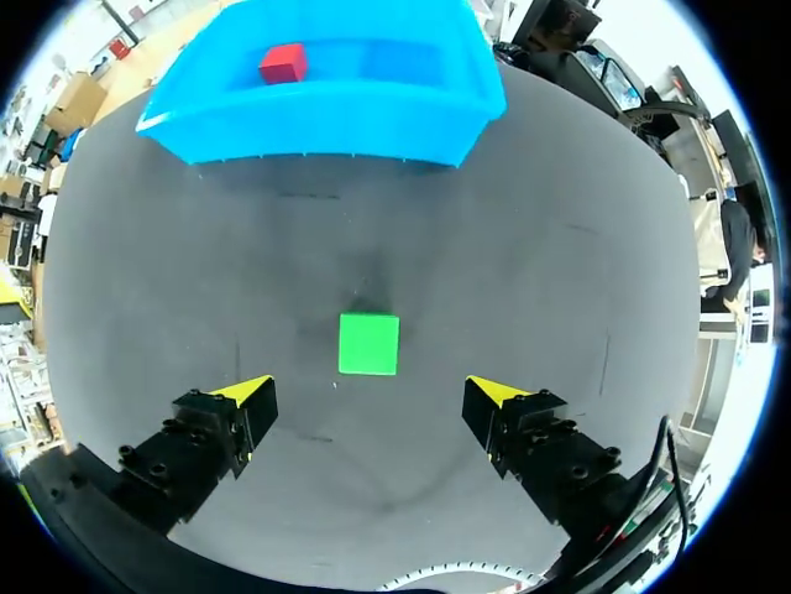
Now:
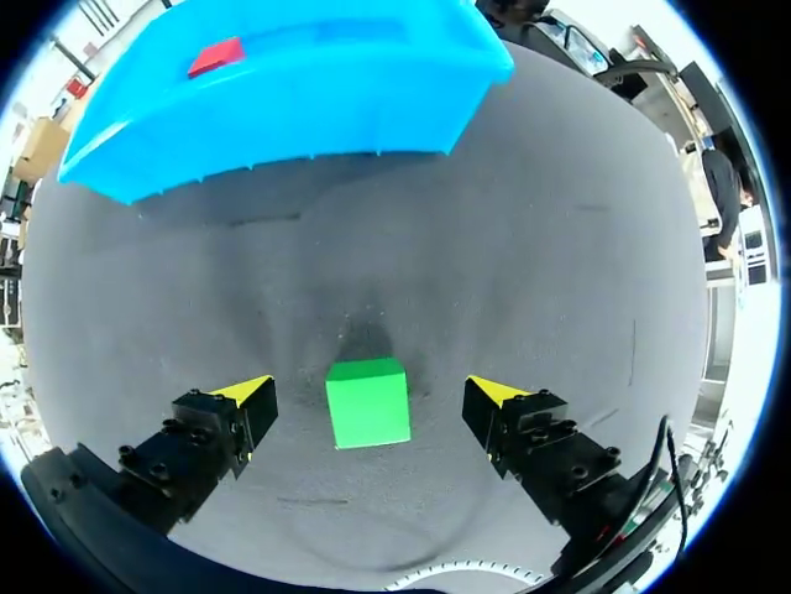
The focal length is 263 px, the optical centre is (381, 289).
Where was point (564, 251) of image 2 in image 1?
[548, 259]
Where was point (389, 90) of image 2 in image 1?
[417, 115]
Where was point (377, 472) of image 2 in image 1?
[363, 416]
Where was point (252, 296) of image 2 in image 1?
[291, 253]
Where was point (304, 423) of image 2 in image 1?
[312, 361]
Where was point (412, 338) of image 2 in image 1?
[409, 303]
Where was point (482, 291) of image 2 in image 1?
[471, 277]
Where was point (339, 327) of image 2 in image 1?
[355, 286]
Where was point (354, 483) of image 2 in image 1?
[342, 424]
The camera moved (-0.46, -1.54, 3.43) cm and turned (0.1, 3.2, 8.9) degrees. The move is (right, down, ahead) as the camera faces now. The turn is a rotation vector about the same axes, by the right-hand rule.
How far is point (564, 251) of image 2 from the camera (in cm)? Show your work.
In image 1: (548, 259)
Lens distortion: too large to triangulate
Depth ≈ 12.4 cm
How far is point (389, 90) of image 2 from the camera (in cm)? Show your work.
In image 1: (417, 115)
Lens distortion: too large to triangulate
Depth ≈ 7.5 cm
